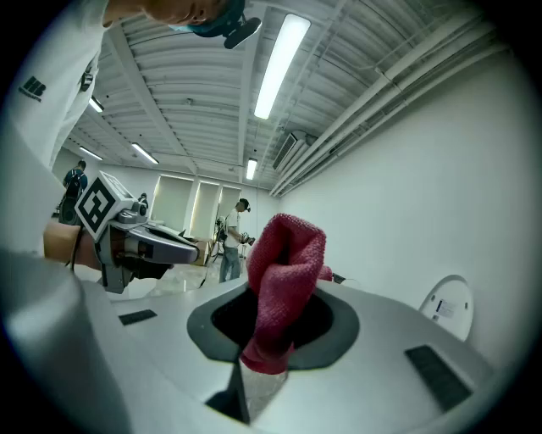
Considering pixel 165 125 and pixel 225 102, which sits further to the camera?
pixel 165 125

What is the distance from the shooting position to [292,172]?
292.0 centimetres

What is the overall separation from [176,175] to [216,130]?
3.330 metres

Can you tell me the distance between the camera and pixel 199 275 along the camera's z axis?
2.369 metres

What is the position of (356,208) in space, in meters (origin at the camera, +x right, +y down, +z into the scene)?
(1.058, -0.076, 1.452)

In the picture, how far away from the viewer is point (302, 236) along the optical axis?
72mm

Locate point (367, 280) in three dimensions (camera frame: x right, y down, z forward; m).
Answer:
(1.010, 0.691, 1.083)

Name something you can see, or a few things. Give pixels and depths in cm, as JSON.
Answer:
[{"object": "cloth", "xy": [284, 280], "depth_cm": 6.0}]

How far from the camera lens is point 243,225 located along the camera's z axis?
4.634m

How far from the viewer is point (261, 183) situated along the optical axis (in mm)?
4802

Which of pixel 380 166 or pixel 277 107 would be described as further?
pixel 277 107

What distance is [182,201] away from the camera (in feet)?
13.712

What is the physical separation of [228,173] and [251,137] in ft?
7.891

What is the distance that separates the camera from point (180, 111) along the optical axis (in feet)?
5.150

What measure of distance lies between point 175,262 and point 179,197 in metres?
5.297

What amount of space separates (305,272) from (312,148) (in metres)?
2.155

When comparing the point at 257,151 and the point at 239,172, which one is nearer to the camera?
the point at 257,151

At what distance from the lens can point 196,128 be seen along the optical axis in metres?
2.065
